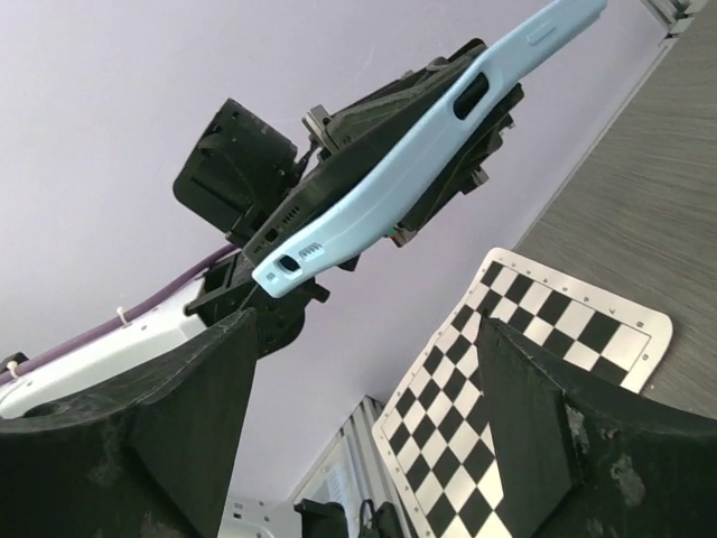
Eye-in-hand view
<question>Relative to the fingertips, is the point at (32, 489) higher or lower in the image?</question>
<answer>Lower.</answer>
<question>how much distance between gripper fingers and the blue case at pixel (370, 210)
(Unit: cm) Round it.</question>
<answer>6 centimeters.</answer>
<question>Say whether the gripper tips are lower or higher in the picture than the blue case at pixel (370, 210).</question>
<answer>Lower.</answer>
